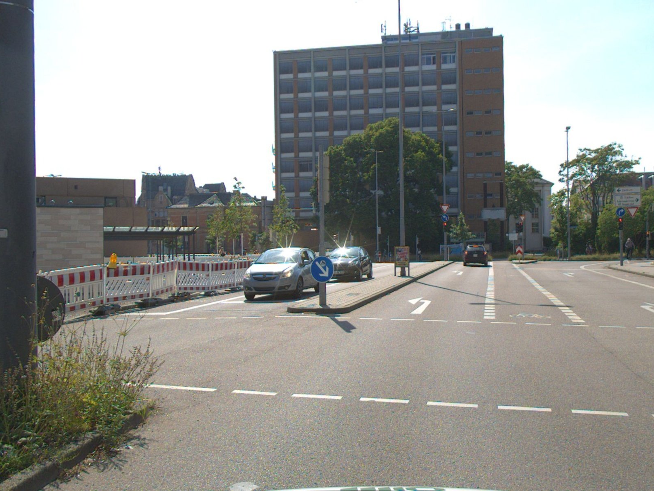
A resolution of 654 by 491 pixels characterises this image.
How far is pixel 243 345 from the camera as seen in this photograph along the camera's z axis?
10310 millimetres

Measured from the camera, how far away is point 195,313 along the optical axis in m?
15.9

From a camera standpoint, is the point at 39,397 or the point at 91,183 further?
the point at 91,183

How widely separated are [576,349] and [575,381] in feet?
8.01

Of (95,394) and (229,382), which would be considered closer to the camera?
(95,394)

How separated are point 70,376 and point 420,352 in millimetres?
5500

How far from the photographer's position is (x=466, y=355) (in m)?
9.35

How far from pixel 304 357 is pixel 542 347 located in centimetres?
364

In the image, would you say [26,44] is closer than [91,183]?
Yes

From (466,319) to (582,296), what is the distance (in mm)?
7832

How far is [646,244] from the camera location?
242 ft

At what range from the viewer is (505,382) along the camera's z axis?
24.6ft

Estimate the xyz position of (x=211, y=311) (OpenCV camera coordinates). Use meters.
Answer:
(-2.82, 1.54, 16.27)

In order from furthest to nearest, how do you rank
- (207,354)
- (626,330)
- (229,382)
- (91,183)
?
1. (91,183)
2. (626,330)
3. (207,354)
4. (229,382)

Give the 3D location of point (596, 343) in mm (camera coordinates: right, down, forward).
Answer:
(4297, 1479, 10341)

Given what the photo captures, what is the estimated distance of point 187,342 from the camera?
10.6 meters

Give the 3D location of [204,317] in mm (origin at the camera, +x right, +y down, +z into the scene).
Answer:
(-2740, 1540, 14942)

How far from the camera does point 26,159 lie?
201 inches

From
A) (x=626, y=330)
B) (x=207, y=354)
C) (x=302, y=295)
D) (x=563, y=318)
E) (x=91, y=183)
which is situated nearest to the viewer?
(x=207, y=354)

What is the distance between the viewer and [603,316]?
14.2 m

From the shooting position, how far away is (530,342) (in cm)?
1034

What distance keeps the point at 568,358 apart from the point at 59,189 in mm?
55640

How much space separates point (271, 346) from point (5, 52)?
6.02 meters
